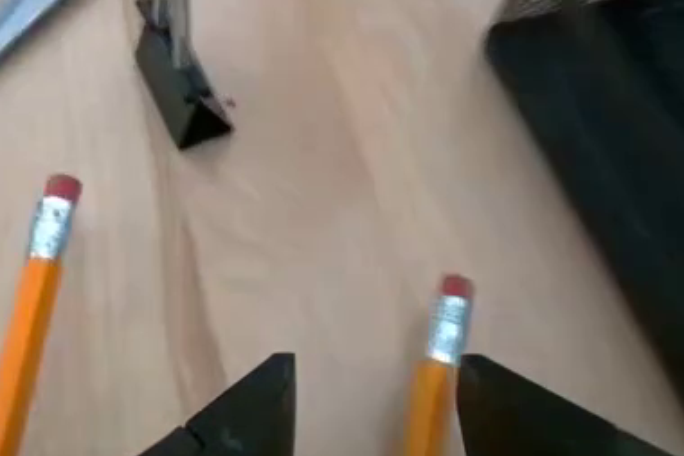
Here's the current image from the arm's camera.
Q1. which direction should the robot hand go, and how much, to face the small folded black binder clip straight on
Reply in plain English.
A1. Needs 1.7 inches to the left and 1.9 inches up to point at the small folded black binder clip.

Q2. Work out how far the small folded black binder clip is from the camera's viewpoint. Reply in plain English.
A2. It's about 5.3 inches away.

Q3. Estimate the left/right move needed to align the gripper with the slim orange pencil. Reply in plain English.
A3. About 0.4 inches to the right, I think.

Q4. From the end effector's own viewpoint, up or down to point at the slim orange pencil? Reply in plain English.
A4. Nudge it down.

